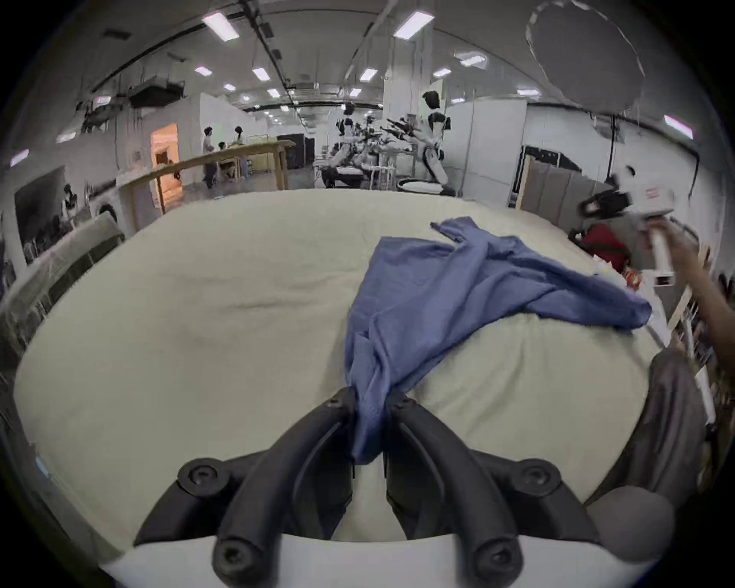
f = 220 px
please estimate depth for the point at [261, 209] -> ~59.8 cm
please estimate depth for the point at [525, 337] -> ~21.6 cm
please estimate depth for the point at [340, 201] -> ~68.4 cm
please estimate depth for the point at [392, 271] -> ~30.3 cm
please estimate depth for the point at [253, 407] -> ~13.7 cm
please estimate depth for the point at [510, 278] -> ~29.6 cm
